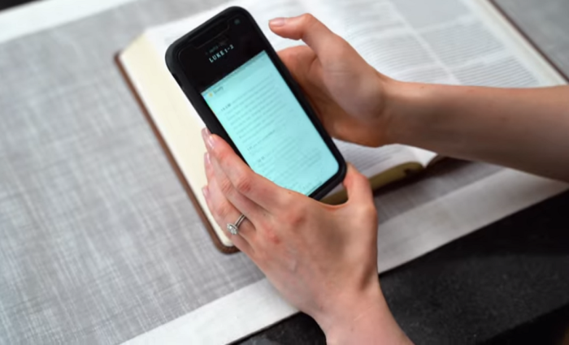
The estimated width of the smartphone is 7cm.
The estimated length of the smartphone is 16cm.
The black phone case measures 7cm across.
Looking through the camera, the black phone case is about 73cm away.
